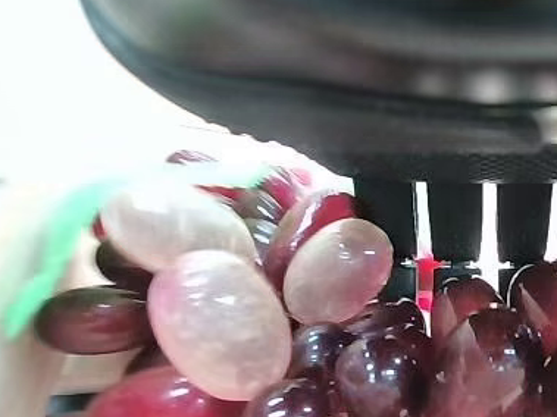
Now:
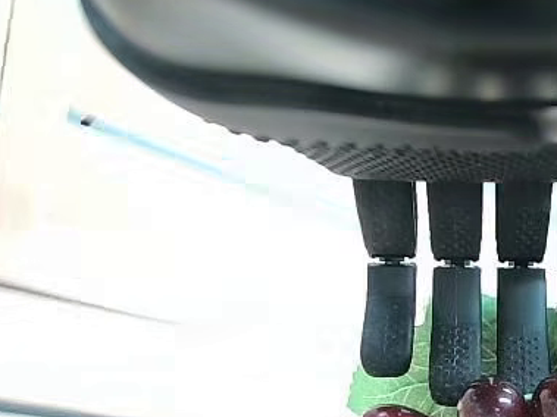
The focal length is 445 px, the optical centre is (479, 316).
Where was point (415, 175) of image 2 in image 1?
on the gripper
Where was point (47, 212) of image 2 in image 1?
hidden
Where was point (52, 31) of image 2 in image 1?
out of view
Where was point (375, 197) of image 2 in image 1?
on the gripper
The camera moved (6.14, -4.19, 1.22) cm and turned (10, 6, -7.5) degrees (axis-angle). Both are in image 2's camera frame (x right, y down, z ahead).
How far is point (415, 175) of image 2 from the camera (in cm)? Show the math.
In image 1: it moves with the camera, so can't triangulate
Depth by eye ~ 8.3 cm
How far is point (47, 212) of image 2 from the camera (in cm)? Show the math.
In image 1: hidden, so can't triangulate
Depth by eye ~ 25.3 cm
